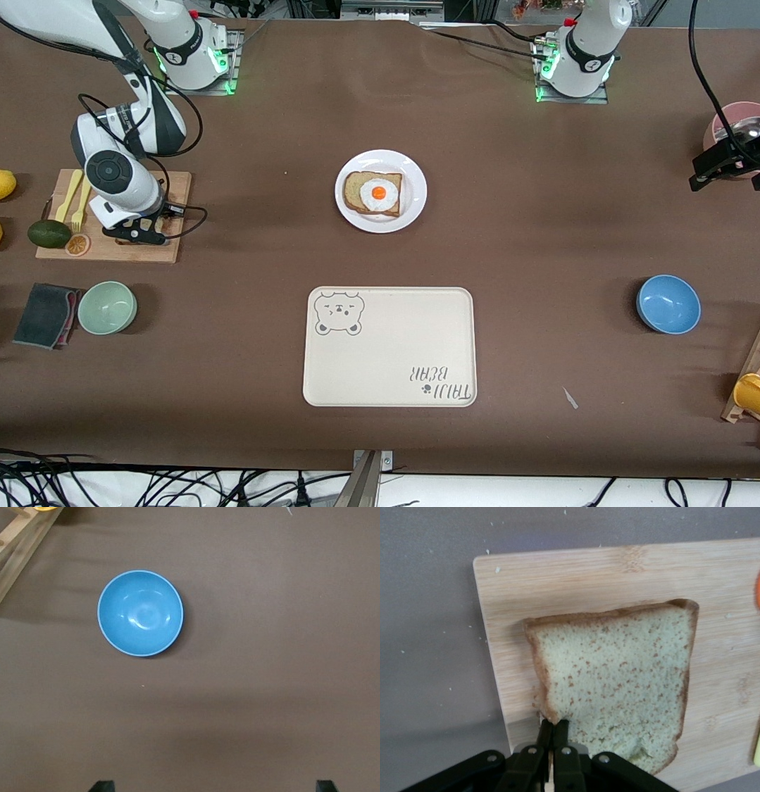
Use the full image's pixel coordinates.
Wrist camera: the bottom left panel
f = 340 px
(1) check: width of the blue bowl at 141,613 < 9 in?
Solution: Yes.
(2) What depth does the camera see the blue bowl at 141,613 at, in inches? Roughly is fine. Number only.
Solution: 22
